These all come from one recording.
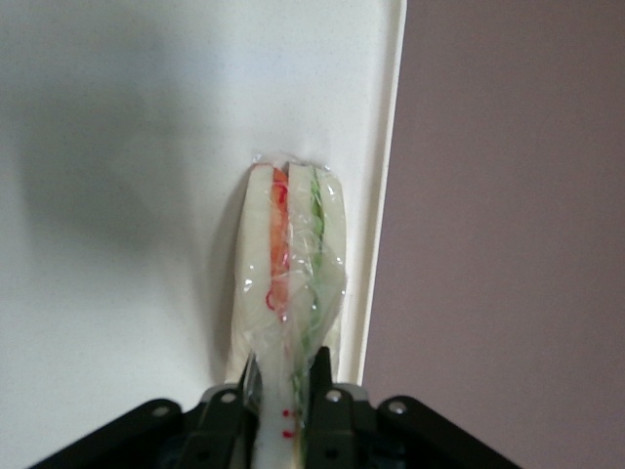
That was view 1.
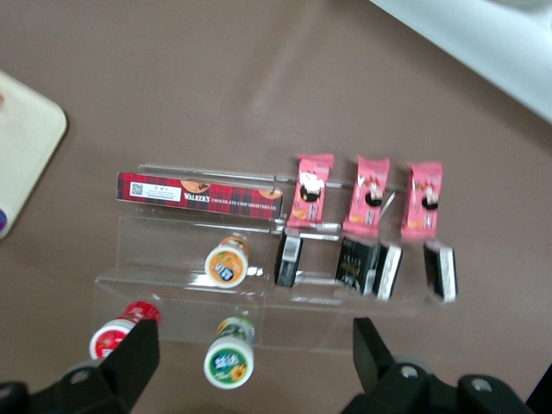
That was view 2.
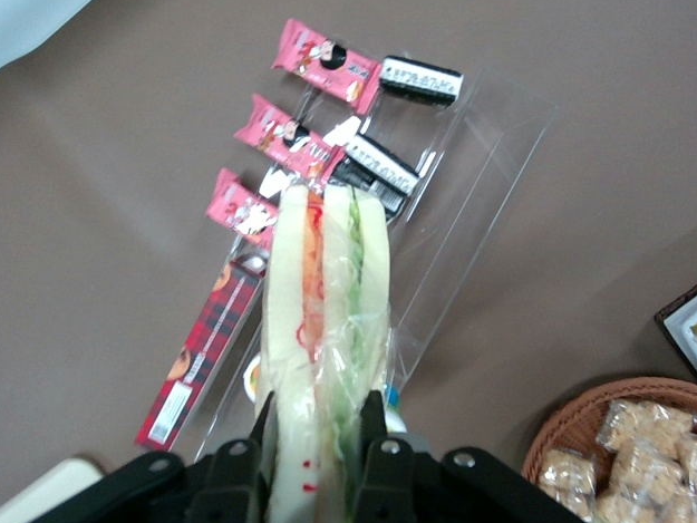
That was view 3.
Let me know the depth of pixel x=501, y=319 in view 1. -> About 26.1cm.
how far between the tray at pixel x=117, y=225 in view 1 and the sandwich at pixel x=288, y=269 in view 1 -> About 9.8cm.
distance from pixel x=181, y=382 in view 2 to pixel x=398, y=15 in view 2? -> About 76.2cm.
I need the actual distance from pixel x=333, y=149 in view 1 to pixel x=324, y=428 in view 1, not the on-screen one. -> About 15.1cm.
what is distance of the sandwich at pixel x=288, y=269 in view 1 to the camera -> About 15.4cm.
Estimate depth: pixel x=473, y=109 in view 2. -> About 59.4cm.
